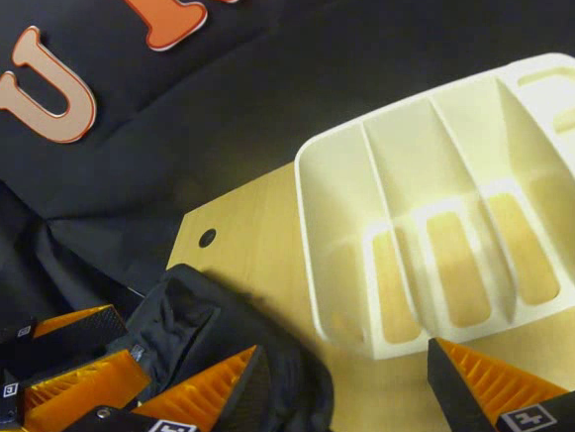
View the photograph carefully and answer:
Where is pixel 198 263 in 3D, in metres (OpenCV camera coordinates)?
(-0.200, 0.117, 0.689)

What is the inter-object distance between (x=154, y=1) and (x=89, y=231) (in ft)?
2.760

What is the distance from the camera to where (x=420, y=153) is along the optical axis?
0.353 m

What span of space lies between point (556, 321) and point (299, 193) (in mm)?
317

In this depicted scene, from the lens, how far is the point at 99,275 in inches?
38.75

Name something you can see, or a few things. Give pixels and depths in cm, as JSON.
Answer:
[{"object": "bookshelf", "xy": [480, 199], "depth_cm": 36.1}, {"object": "schoolbag", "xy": [203, 328], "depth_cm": 43.1}]

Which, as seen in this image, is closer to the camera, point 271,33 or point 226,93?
point 271,33

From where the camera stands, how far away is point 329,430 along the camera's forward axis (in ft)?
0.988

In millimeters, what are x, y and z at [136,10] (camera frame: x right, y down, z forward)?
(-259, -365, 366)

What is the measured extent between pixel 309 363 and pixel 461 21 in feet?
2.081

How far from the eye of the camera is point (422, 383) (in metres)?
0.280

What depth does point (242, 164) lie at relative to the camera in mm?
720

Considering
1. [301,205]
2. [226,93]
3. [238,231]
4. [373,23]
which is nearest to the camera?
[301,205]

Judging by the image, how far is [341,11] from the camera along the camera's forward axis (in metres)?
0.394

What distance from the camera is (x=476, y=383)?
87 mm

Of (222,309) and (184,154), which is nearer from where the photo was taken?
(222,309)

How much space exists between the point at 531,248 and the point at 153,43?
646mm

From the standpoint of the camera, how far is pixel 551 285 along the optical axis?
9.86 inches
